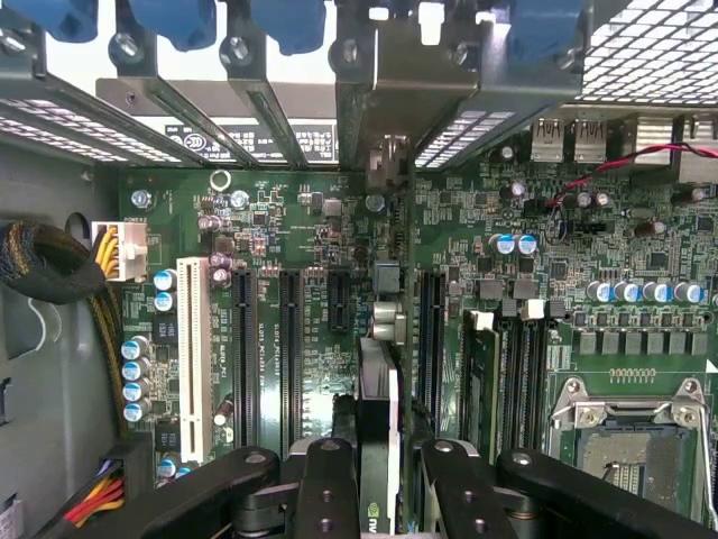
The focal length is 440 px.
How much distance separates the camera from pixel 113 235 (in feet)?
0.545

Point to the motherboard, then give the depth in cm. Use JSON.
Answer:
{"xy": [628, 225], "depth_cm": 19.7}

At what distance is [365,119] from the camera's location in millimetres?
111

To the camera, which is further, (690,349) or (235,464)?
(690,349)

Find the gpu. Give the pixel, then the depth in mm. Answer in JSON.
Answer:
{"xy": [378, 432], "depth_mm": 126}

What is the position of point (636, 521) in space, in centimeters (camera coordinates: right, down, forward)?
(4.9, 4.3, 7.7)

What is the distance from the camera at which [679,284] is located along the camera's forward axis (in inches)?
7.82

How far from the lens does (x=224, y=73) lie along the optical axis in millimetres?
84

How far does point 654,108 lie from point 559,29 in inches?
4.45

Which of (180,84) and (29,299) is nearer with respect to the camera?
(180,84)

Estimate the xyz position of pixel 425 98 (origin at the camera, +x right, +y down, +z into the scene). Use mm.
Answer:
(14, -36, 91)

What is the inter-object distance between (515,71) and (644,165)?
0.122 meters

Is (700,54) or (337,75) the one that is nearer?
(337,75)

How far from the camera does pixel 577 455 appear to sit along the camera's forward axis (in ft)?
0.666

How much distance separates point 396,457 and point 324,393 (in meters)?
0.077

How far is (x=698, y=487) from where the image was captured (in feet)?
0.678

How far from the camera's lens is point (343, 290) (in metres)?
0.192

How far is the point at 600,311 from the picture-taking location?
20.0cm

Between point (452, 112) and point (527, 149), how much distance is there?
0.306 ft
